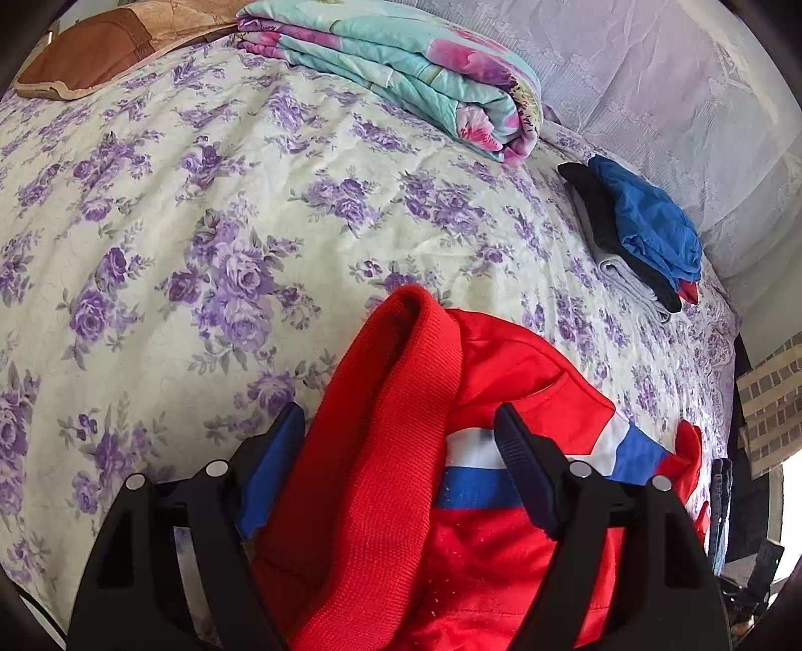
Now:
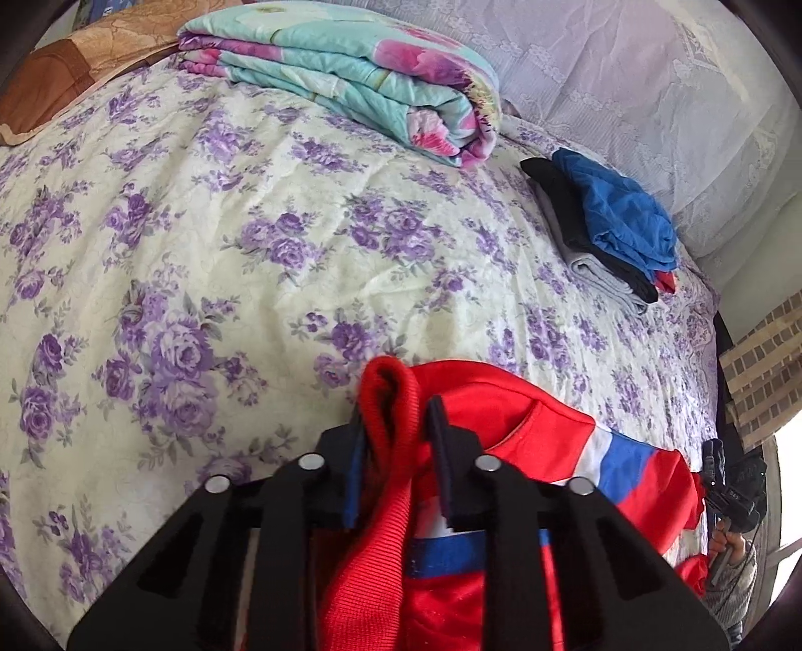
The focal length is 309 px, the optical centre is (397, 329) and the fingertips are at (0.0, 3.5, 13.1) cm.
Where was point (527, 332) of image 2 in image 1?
[556, 314]
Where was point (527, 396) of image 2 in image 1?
[556, 364]
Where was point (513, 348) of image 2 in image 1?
[543, 323]
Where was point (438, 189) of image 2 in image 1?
[482, 178]
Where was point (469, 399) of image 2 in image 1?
[504, 353]
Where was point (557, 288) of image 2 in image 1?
[585, 282]
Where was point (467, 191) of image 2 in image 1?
[508, 183]
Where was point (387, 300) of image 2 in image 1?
[436, 260]
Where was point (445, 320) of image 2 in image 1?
[485, 284]
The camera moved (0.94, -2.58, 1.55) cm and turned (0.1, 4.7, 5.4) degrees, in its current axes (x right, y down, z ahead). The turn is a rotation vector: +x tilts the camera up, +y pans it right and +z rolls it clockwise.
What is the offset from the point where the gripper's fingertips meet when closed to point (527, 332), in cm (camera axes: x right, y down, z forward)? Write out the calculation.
Same point in image 1: (556, 314)
Lens distortion: too large to triangulate
Depth: about 22.1 cm
Right of the camera: about 9.9 cm
Down from the camera: about 0.3 cm
From the fingertips = (right, down, depth) - fingertips = (9.9, 0.3, 22.1) - (0.0, 3.5, 13.1) = (9.9, -3.2, 9.0) cm
Would closing now pinch that exact spot? no
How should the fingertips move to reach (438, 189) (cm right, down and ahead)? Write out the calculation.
Same point in image 1: (482, 178)
Lens distortion: too large to triangulate
Depth: about 24.5 cm
Right of the camera: about 3.5 cm
Down from the camera: about -12.0 cm
From the fingertips = (right, down, depth) - fingertips = (3.5, -12.0, 24.5) - (0.0, 3.5, 13.1) = (3.5, -15.5, 11.4) cm
Would closing now pinch that exact spot? no
